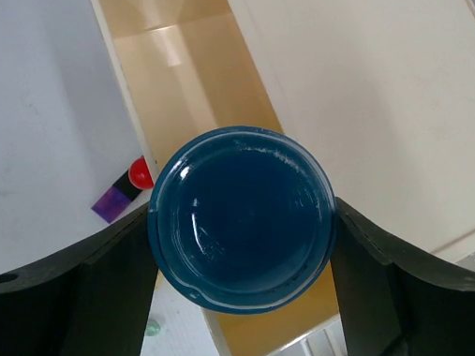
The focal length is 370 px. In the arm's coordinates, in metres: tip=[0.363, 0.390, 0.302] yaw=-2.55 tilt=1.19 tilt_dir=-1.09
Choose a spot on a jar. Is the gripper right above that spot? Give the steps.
Jar: at (241, 217)
Going straight down, the gripper lands at: (245, 207)
Offset right in the picture ≈ -0.006 m
Offset up in the picture ≈ -0.007 m
Picture right, in the arm's axes = (cos(yaw), sin(yaw)) = (cos(-2.55), sin(-2.55)) = (-0.830, -0.558)
Picture up, in the arm's axes = (-sin(yaw), cos(yaw)) = (0.558, -0.830)
Move = offset right × picture right + offset up × picture up = -0.006 × (-0.830, -0.558) + (-0.007) × (0.558, -0.830) = (0.001, 0.009) m
Target = tip + move = (0.363, 0.390) + (0.001, 0.009) = (0.364, 0.399) m
Length of the move = √(0.001² + 0.009²) = 0.009 m
Lined up (within 0.02 m)? 0.009 < 0.02, so yes
